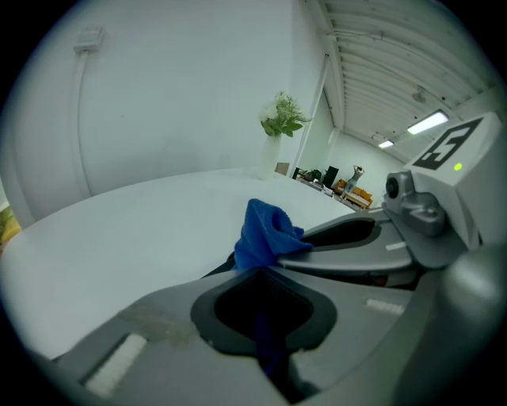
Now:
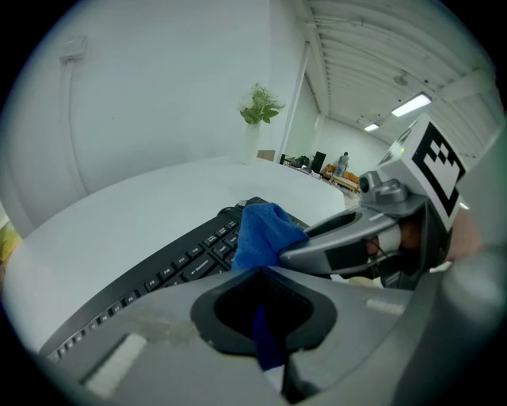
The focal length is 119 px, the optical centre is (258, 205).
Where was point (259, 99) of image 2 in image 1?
[283, 110]
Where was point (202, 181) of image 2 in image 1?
[213, 198]
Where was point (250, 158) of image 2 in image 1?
[268, 173]
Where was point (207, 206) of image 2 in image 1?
[217, 236]
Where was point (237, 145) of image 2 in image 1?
[252, 156]
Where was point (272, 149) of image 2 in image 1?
[287, 162]
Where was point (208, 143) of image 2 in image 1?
[223, 152]
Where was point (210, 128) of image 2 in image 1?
[226, 136]
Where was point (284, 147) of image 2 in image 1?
[299, 160]
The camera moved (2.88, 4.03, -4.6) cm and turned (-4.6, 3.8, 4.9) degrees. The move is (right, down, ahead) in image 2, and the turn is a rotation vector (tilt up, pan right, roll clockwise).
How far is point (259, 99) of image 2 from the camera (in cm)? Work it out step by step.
Same point in image 1: (283, 110)
Lens distortion: too large to triangulate
Depth ≈ 33.0 cm
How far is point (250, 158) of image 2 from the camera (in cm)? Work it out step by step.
Same point in image 1: (268, 173)
Lens distortion: small
Corrected for the turn = (268, 173) rotated by (4.6, -3.8, -4.9) degrees = (257, 162)
Shift in x = 257 - 250 = 7 px, too small to triangulate
Depth ≈ 51.0 cm
